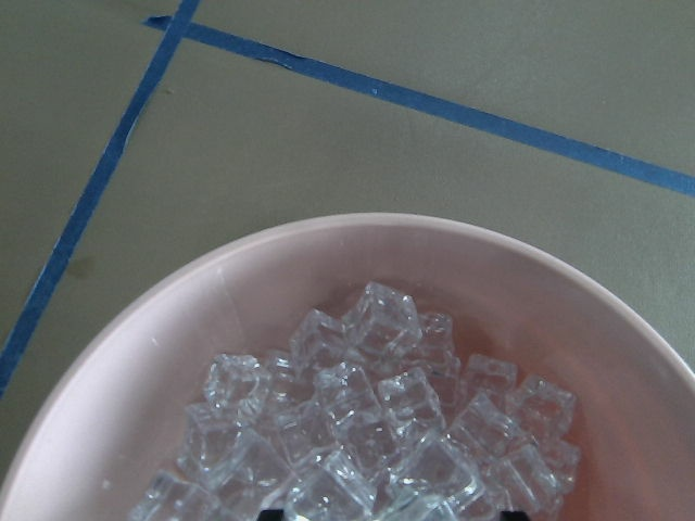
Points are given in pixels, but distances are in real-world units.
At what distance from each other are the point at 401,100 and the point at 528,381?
152mm

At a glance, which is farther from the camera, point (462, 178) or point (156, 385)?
point (462, 178)

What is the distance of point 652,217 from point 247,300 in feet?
0.652

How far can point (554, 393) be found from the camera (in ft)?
0.596

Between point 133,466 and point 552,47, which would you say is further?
point 552,47

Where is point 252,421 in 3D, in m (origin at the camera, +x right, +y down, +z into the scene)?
(-0.036, 0.061, 0.186)

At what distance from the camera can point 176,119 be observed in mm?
260

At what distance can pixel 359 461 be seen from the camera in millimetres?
178

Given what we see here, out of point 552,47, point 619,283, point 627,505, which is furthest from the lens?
point 552,47

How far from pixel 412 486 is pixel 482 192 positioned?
0.141m

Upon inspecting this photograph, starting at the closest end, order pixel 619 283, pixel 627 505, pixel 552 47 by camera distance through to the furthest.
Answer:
1. pixel 627 505
2. pixel 619 283
3. pixel 552 47

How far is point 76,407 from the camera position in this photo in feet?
0.475

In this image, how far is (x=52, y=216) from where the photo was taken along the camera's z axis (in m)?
0.251

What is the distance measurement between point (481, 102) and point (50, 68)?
0.755 feet

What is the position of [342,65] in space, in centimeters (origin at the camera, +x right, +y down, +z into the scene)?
(-0.3, -10.2, 26.5)

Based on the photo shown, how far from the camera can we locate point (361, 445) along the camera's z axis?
18.0cm

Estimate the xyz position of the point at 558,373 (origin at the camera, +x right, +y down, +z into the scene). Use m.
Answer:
(0.074, 0.040, 0.176)

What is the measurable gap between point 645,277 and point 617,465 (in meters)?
0.105

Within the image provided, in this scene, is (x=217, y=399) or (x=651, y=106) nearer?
(x=217, y=399)

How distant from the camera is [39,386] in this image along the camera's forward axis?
0.762 ft

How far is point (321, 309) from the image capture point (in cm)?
19.2

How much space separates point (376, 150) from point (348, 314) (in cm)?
10.0

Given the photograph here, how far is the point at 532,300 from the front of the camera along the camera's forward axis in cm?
15.9
